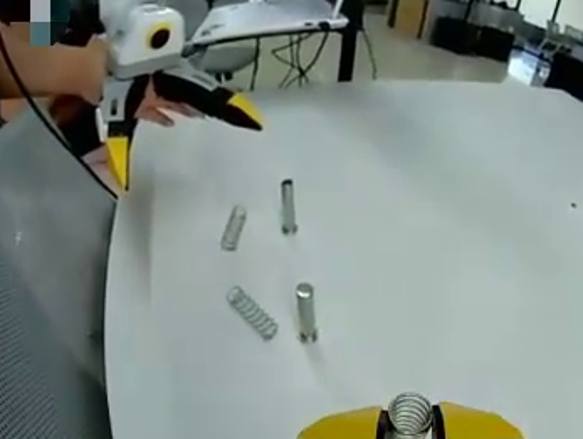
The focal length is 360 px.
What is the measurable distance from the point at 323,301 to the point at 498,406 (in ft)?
0.540

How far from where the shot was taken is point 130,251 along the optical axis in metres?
0.354

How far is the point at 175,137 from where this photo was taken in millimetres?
552

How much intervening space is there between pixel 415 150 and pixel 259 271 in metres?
0.305

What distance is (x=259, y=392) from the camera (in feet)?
0.767

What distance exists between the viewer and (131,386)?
9.45 inches

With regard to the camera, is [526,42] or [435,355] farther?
[526,42]

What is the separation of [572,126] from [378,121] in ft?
1.679

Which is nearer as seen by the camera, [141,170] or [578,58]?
[141,170]

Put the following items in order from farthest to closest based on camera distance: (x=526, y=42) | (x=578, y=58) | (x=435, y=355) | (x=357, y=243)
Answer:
(x=526, y=42), (x=578, y=58), (x=357, y=243), (x=435, y=355)

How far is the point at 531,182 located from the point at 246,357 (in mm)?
450

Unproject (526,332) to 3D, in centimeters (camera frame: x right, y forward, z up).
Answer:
(19.9, 24.7, -9.7)

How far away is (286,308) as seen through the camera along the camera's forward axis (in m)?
0.290

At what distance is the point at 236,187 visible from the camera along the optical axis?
0.430m

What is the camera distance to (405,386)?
227mm

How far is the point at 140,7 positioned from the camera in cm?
28.8

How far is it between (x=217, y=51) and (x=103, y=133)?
2.193 metres

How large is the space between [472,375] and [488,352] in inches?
1.09

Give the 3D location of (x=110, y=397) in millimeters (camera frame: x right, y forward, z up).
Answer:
(-155, 232, -129)

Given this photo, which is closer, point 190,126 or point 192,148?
point 192,148

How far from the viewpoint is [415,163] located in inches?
18.23

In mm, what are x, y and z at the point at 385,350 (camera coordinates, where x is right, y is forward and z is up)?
(69, 252, -100)

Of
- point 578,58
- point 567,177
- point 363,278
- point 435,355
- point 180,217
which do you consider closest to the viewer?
point 435,355
